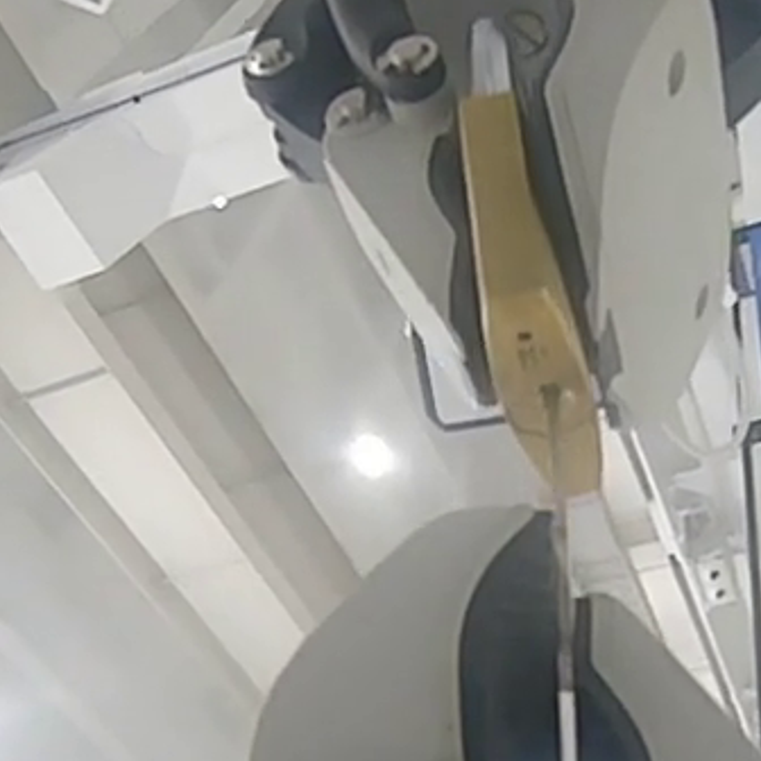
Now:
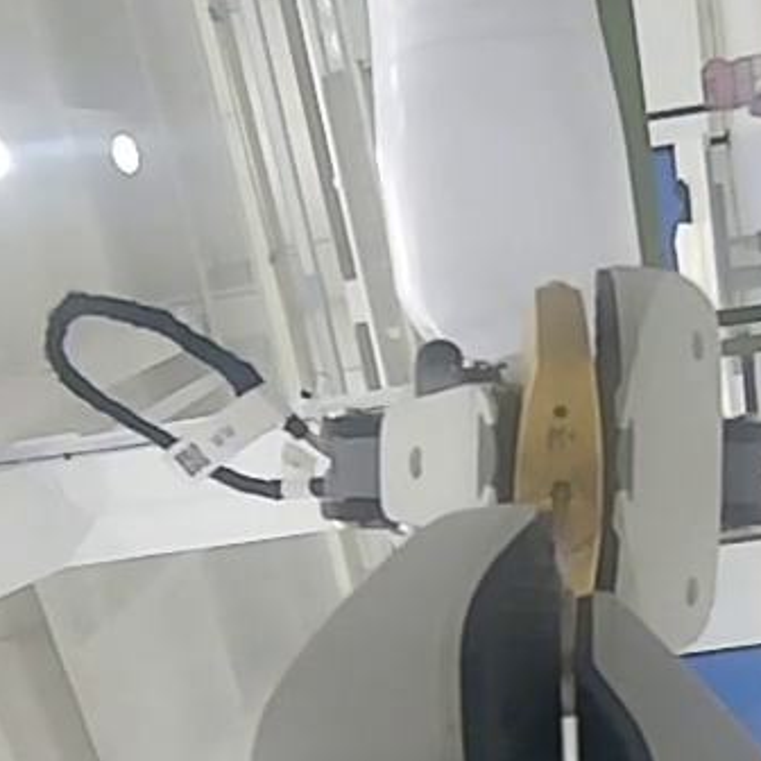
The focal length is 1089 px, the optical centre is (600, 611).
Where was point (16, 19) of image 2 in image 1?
out of view
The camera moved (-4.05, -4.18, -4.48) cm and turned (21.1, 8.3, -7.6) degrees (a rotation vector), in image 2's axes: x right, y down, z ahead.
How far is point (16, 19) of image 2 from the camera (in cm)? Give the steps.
Same point in image 1: out of view, so can't triangulate
Depth by eye ≈ 412.6 cm
